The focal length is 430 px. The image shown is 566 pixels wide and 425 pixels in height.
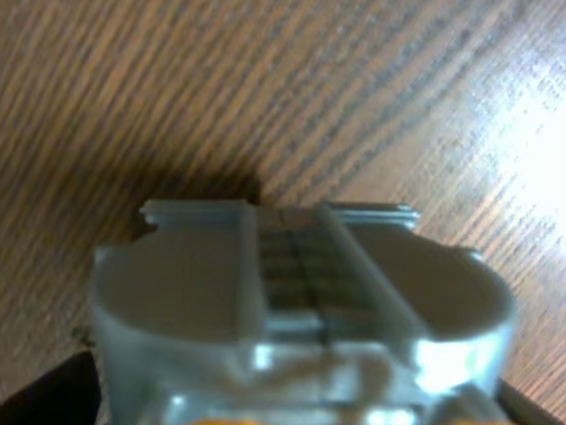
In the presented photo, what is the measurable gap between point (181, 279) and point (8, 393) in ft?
0.258

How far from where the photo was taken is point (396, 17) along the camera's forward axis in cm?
9.1

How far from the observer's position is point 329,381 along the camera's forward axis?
56 mm

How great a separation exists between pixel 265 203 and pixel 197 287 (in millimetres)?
37

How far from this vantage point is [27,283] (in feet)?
0.330

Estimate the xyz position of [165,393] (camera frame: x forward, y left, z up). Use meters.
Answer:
(0.057, 0.016, -0.025)

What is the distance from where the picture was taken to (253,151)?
0.096 metres

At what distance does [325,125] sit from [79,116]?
0.054 m

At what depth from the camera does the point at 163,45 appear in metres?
0.088

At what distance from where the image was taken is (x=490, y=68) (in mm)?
96

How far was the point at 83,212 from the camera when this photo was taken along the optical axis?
9.7 centimetres

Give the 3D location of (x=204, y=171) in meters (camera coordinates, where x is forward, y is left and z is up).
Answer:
(0.097, 0.018, 0.009)

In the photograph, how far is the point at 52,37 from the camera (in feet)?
0.281

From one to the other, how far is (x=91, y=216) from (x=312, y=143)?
0.053 m

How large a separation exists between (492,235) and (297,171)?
5.0 cm

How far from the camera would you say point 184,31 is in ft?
0.288

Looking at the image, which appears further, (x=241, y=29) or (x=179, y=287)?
(x=241, y=29)

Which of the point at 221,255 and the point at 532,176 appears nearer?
the point at 221,255

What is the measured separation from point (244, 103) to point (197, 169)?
0.018m

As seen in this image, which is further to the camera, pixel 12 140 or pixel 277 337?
pixel 12 140

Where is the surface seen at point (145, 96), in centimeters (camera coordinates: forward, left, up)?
(9.1, 2.9, 2.5)
